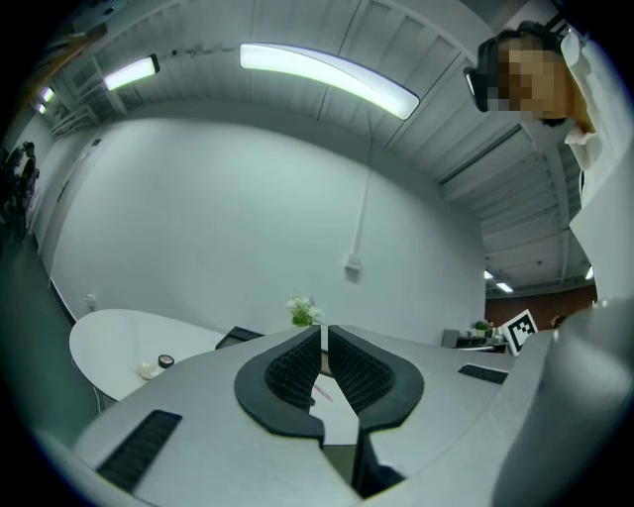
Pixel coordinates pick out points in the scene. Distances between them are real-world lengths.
Going straight from the spot at 309,371 to the spot at 399,173 covers 158 cm.
As far as I can tell, the spot at 395,142 is 115 cm from the camera.
The spot at 351,228 lies at a distance from the spot at 375,246 of about 21 cm.
The range from the camera to the spot at 351,228 is 95 cm.
The estimated depth of the spot at 309,371 from the camera is 9 cm.
Looking through the camera, the spot at 222,180 is about 81 cm away.
The range from the camera to the spot at 399,173 is 121 cm.
